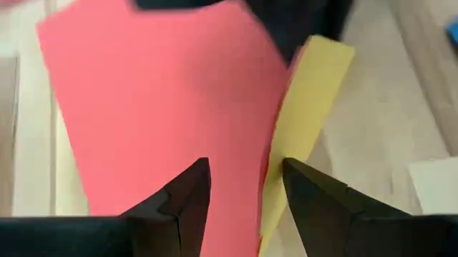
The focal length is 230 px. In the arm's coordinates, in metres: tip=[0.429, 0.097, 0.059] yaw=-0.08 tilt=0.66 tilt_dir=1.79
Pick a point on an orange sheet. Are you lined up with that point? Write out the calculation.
Orange sheet: at (169, 78)
Spot straight below the gripper: (263, 176)
Offset right in the image ≈ -0.074 m
Offset up in the image ≈ 0.080 m
Image right, in the arm's axes = (cos(yaw), sin(yaw)) = (cos(-0.08), sin(-0.08)) = (0.997, -0.080)
Image up, in the arm's axes = (-sin(yaw), cos(yaw)) = (0.080, 0.997)
Move = offset right × image right + offset up × image up = -0.074 × (0.997, -0.080) + 0.080 × (0.080, 0.997) = (-0.067, 0.086) m
Target = tip + move = (0.429, 0.097) + (-0.067, 0.086) = (0.362, 0.183) m
Length of the move = √((-0.067)² + 0.086²) = 0.109 m
Lined up (within 0.02 m)? 0.109 ≥ 0.02, so no
